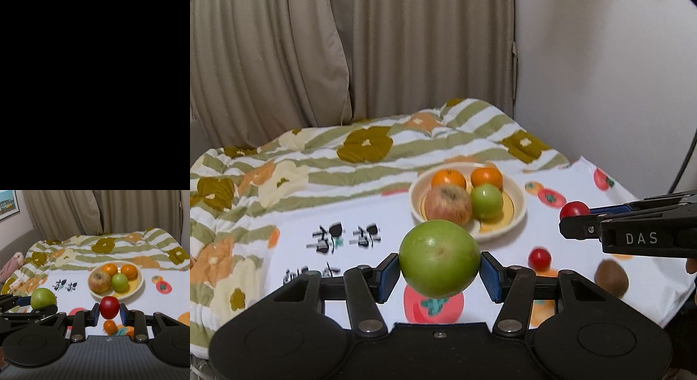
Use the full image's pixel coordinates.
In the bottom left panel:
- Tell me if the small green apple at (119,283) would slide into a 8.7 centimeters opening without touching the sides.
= Yes
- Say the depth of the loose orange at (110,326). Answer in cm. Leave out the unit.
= 24.5
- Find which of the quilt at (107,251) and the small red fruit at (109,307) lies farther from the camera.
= quilt
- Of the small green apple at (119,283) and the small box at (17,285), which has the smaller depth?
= small green apple
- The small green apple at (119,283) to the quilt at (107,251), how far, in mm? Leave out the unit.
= 674
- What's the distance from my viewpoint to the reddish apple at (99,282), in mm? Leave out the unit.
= 323
